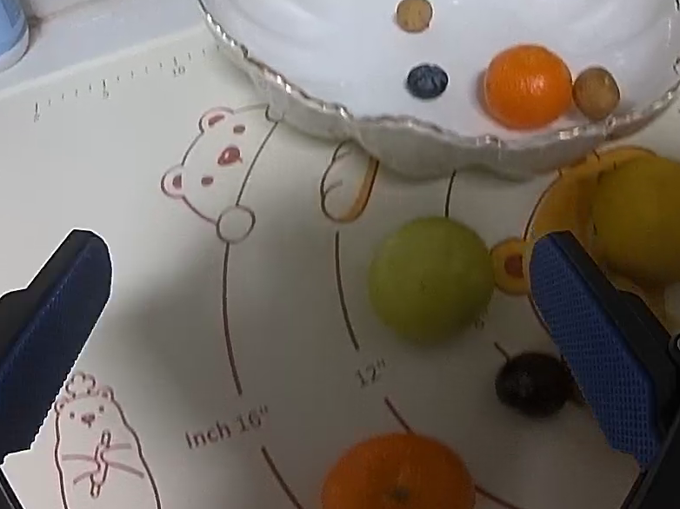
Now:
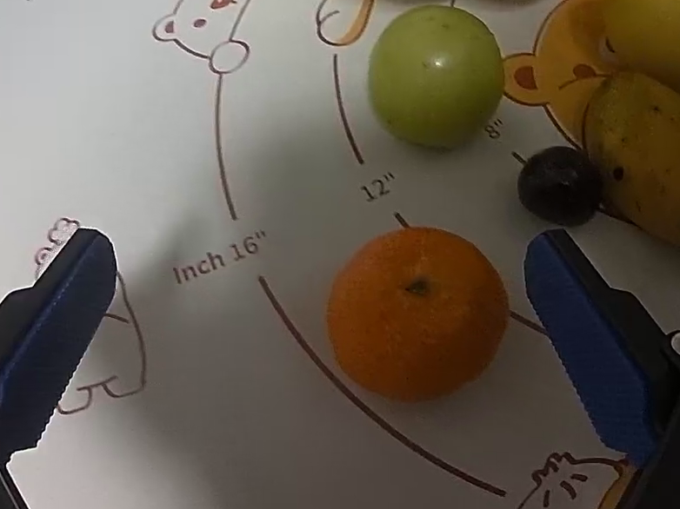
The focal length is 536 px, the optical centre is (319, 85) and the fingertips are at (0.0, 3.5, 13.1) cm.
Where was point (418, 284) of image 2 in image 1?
[400, 492]
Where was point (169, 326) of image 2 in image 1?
[181, 482]
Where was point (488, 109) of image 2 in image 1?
[476, 308]
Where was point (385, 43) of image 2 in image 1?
[385, 250]
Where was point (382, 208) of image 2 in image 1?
[373, 393]
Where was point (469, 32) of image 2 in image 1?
[463, 245]
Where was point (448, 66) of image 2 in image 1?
[441, 276]
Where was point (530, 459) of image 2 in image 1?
out of view
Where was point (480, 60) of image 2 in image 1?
[471, 270]
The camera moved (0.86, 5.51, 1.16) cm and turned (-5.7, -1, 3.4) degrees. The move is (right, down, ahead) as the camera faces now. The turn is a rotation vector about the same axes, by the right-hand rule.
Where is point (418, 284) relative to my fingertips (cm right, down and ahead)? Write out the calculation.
Same point in image 1: (400, 492)
Lens distortion: too large to triangulate
Depth ~ 11.9 cm
Right of the camera ~ 2.3 cm
Down from the camera ~ 4.7 cm
Offset = (right, down, depth) - fingertips = (2.3, 4.7, 11.9) - (0.0, 3.5, 13.1) = (2.3, 1.2, -1.2) cm
Between the fingers? maybe
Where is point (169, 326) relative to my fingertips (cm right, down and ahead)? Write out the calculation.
Same point in image 1: (181, 482)
Lens distortion: too large to triangulate
Depth ~ 15.4 cm
Right of the camera ~ -4.8 cm
Down from the camera ~ 7.7 cm
Offset = (right, down, depth) - fingertips = (-4.8, 7.7, 15.4) - (0.0, 3.5, 13.1) = (-4.8, 4.2, 2.3) cm
Between the fingers? no
